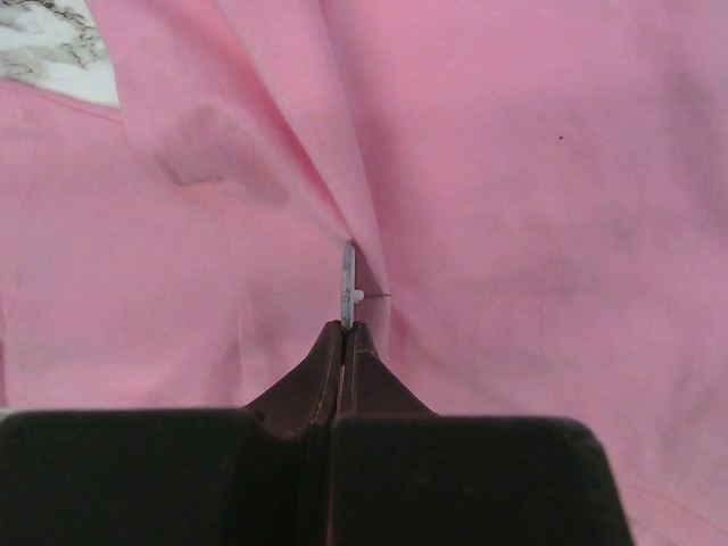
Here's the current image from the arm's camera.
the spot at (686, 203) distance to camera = 16 centimetres
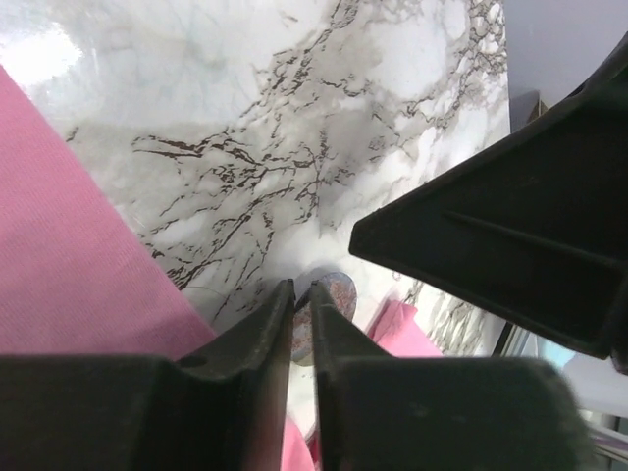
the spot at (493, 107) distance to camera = 30 centimetres
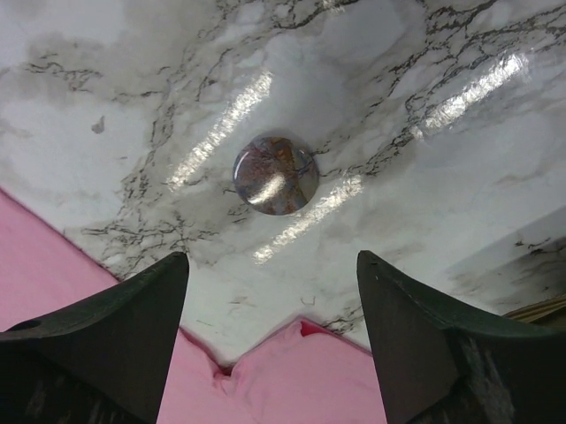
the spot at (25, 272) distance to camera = 27 centimetres
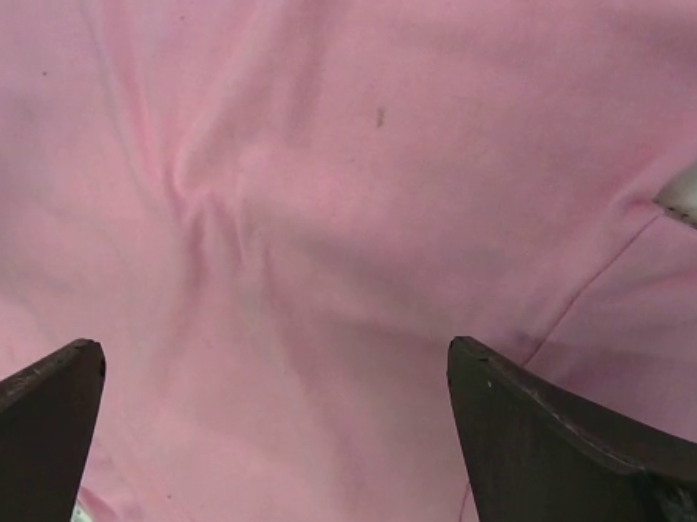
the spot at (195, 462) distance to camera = 24 centimetres
